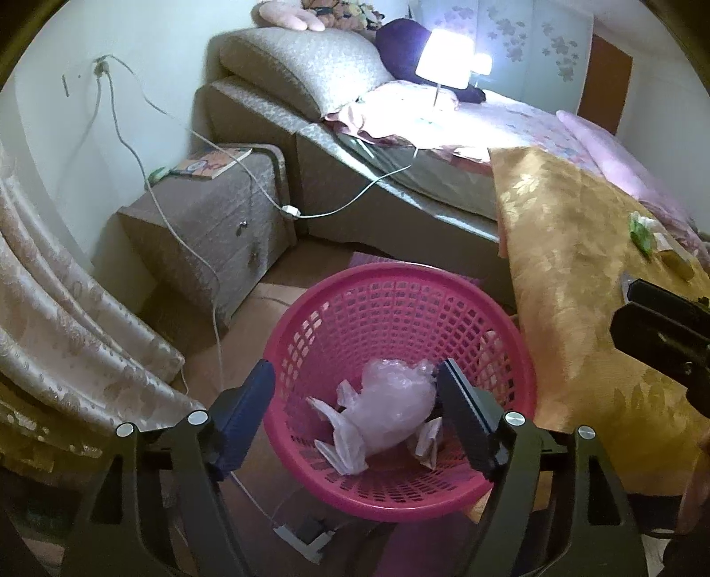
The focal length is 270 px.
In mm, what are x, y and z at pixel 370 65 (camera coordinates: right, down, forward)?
(78, -1106, 975)

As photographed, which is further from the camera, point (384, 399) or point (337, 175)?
point (337, 175)

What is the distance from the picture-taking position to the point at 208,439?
6.6 cm

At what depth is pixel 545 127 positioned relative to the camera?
3.429ft

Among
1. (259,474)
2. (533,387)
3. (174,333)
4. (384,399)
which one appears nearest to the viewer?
(533,387)

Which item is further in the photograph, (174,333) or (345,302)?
(174,333)

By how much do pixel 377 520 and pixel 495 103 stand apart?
1985 mm

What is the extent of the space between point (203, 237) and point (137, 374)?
0.379 metres

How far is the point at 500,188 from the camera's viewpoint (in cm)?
31.3

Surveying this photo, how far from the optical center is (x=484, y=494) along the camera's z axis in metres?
0.125

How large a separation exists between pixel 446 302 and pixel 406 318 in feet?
0.150

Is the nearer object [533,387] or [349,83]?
[533,387]

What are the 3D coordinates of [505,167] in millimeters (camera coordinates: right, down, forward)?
(221, -187, 327)

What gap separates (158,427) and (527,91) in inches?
165.32

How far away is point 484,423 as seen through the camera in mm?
72

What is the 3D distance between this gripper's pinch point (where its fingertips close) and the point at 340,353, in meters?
0.148

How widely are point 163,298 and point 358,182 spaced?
84.7 cm

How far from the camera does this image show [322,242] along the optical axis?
107.6 cm

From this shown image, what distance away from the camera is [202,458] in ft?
0.180

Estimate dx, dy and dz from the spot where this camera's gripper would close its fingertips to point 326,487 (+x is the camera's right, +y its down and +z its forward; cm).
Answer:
(-1.7, 8.3, 0.6)

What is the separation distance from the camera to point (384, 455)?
0.835 feet

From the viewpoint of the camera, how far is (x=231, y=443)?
68 millimetres

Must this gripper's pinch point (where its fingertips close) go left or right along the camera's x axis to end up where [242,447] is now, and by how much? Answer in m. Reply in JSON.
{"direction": "left", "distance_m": 0.037}

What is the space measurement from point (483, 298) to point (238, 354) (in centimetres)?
75.2

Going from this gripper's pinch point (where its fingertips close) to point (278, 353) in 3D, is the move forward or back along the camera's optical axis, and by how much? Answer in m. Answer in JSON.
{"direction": "forward", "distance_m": 0.069}

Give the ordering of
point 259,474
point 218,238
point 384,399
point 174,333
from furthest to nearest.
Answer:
point 174,333 → point 218,238 → point 259,474 → point 384,399

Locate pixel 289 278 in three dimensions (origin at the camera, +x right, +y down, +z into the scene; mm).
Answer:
(-237, -59, 970)
